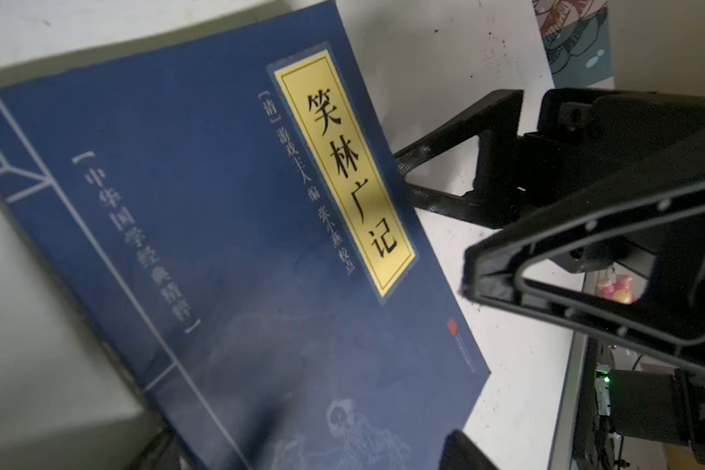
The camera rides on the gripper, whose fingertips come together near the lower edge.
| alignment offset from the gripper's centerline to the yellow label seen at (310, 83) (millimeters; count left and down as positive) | [-1, -78] |
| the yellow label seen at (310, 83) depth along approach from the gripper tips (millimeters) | 80 |
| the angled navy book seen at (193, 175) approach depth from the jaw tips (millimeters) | 33 |
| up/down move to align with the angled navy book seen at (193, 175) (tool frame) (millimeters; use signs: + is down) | -60 |
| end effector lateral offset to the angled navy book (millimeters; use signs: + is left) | +31 |
